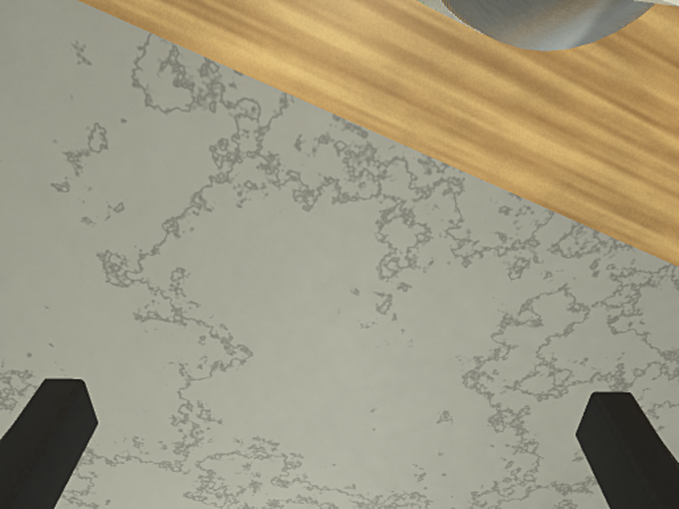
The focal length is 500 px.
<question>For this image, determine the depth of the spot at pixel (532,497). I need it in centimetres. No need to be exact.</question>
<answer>32 cm</answer>
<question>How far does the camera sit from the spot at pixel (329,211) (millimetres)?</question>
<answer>217 mm</answer>
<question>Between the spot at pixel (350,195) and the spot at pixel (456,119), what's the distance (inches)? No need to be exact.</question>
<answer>2 in</answer>
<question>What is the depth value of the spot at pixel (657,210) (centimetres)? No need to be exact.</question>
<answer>22 cm</answer>
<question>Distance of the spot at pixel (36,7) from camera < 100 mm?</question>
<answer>No</answer>
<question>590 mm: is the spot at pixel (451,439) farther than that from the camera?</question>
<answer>No</answer>
